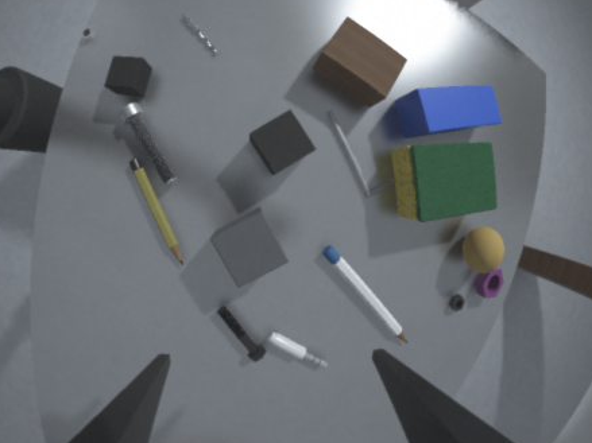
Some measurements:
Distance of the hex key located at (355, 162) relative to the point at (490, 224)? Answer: Roughly 18.0 centimetres
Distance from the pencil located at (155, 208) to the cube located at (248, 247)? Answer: Roughly 8.8 centimetres
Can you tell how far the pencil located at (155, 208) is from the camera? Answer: Roughly 22.7 centimetres
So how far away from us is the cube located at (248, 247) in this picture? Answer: Roughly 21.0 centimetres
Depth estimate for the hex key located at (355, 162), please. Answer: Roughly 25.3 centimetres
